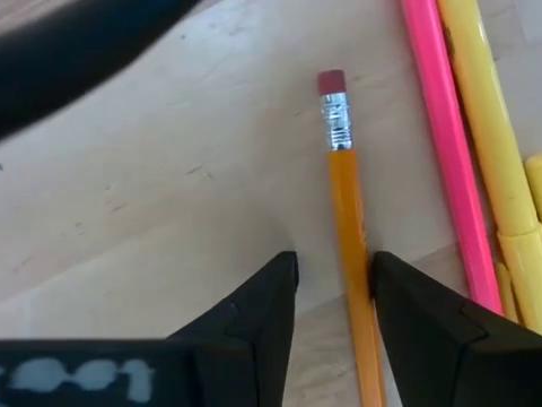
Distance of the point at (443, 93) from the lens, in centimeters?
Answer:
7.6 cm
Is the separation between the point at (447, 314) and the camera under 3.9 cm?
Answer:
No
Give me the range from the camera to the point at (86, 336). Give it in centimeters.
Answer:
10.3 cm
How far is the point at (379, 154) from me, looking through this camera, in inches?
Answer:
3.3 in
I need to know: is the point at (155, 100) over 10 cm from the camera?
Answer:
No
